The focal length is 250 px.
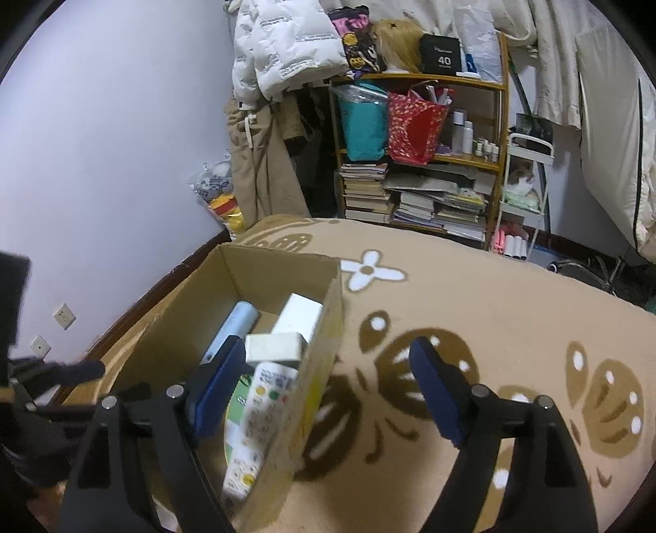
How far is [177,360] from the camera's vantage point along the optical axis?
209mm

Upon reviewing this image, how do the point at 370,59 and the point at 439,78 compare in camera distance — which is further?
the point at 370,59

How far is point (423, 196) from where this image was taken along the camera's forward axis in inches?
37.62

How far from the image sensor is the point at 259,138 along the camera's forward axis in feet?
2.884

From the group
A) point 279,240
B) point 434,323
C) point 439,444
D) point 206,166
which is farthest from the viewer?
point 206,166

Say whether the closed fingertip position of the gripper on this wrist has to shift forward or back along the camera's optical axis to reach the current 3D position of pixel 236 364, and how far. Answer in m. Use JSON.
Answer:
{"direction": "back", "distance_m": 0.030}

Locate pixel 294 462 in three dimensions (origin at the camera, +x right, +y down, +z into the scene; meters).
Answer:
(-0.027, 0.159, 0.167)

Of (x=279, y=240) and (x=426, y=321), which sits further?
(x=279, y=240)

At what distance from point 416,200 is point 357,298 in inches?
31.64

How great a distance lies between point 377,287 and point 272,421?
0.739 feet

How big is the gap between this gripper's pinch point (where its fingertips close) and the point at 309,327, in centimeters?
11.4

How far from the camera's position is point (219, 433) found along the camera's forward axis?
0.201 meters

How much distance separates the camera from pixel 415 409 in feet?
0.691

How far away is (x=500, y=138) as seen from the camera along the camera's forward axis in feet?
2.267

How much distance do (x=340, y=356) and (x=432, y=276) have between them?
0.591ft

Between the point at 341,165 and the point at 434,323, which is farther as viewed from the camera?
the point at 341,165

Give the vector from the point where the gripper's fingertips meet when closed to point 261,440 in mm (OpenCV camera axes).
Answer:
(-50, 89, 25)

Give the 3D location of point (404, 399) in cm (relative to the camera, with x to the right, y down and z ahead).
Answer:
(7.7, 12.6, 22.1)

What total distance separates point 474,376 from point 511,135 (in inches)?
33.35

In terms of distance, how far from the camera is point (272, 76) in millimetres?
556

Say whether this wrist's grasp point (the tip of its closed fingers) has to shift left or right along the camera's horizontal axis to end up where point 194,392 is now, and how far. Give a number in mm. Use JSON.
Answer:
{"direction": "left", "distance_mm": 46}

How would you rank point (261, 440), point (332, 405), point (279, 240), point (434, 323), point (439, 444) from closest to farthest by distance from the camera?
1. point (261, 440)
2. point (439, 444)
3. point (332, 405)
4. point (434, 323)
5. point (279, 240)

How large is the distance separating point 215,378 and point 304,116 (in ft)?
3.724

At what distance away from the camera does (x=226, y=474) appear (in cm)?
14.4

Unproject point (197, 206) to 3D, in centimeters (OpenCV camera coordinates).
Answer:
(-62.3, -32.0, 108.1)

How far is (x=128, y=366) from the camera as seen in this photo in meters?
0.153

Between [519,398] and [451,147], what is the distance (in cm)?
95.3
